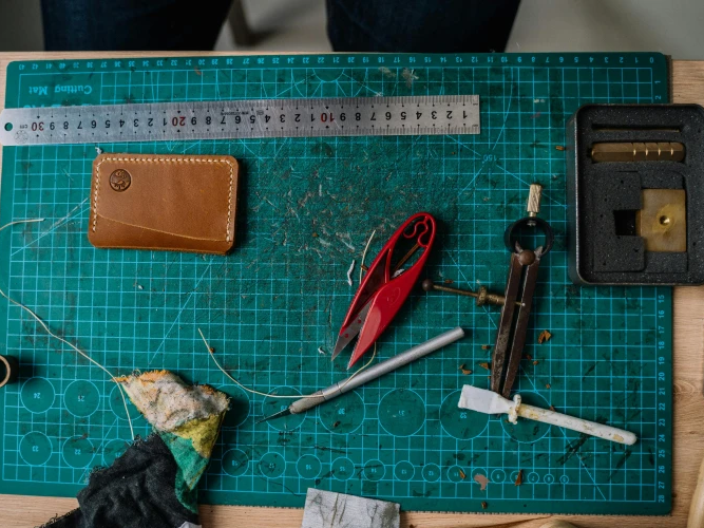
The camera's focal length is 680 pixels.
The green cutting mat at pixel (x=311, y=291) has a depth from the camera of 46.1 cm.
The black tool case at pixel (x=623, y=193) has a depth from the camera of 43.4 cm.
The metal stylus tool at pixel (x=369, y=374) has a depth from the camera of 45.0 cm.
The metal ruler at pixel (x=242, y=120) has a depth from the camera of 46.5 cm.
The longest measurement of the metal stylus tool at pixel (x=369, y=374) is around 14.7 cm.
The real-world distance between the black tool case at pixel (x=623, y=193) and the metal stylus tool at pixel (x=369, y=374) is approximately 20.0 cm.
